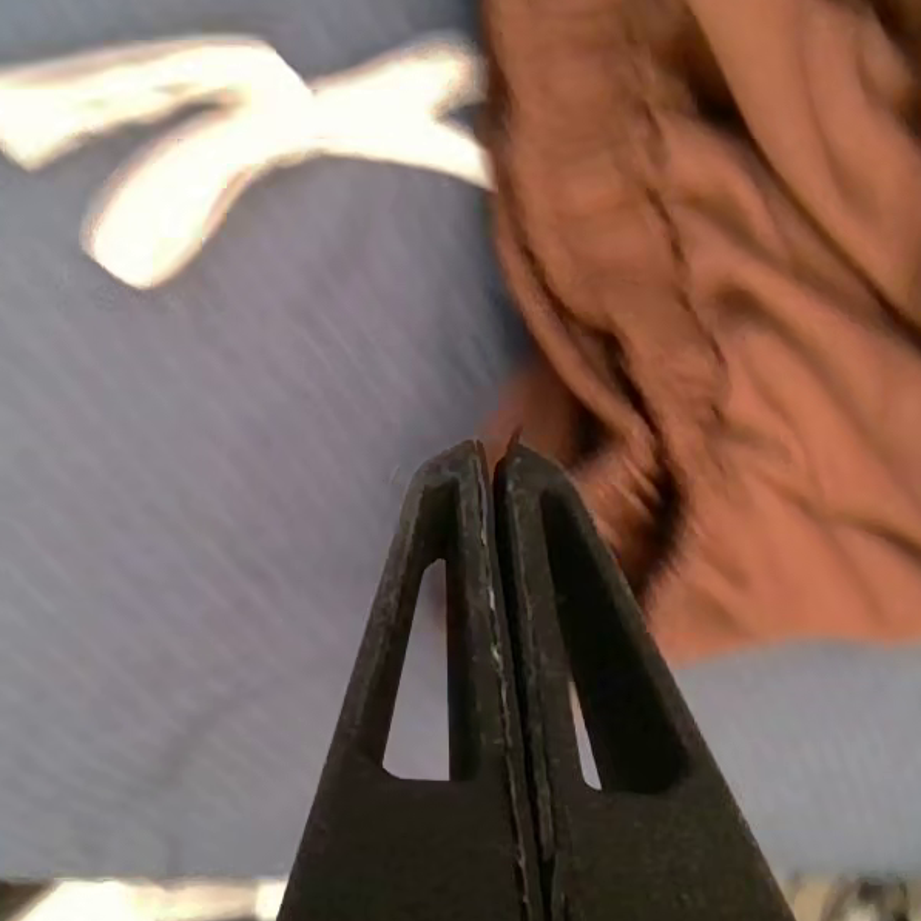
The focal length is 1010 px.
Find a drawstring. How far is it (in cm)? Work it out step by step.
Position in the image: (172, 199)
Endpoints: (120, 45), (162, 282)
Span in the image = sqrt((162 - 120)^2 + (282 - 45)^2) = 241 px
Real span ≈ 5.5 cm
Depth = focal length * real span / span in the image = 1010 * 5.5 / 241 = 23.0 cm
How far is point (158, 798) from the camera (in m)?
0.308
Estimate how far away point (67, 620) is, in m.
0.272
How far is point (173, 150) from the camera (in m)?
0.238
